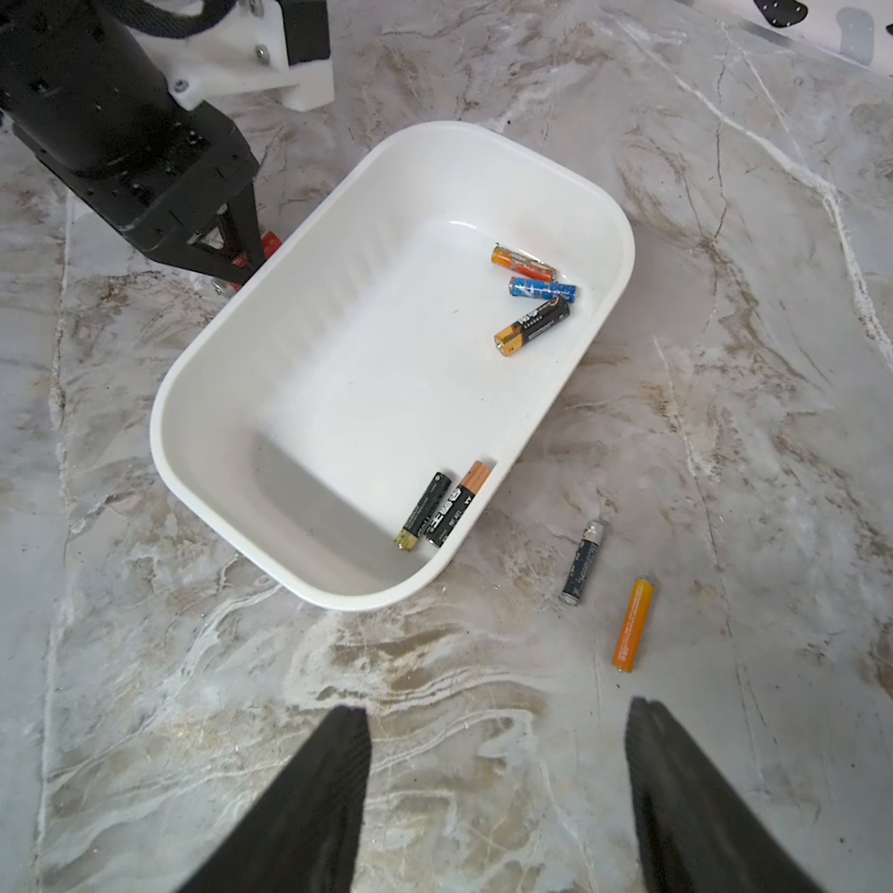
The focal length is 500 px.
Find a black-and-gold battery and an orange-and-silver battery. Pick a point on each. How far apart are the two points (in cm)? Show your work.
Black-and-gold battery: at (552, 311), depth ≈ 30.8 cm
Orange-and-silver battery: at (637, 615), depth ≈ 25.3 cm
Offset in the image plane ≈ 16.1 cm
Depth offset = 30.8 - 25.3 = 5.5 cm
Distance = √(offset in the image plane² + depth offset²) = √(16.1² + 5.5²) = 17.0 cm
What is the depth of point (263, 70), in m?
0.24
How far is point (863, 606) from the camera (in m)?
0.26
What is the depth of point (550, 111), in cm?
38.3
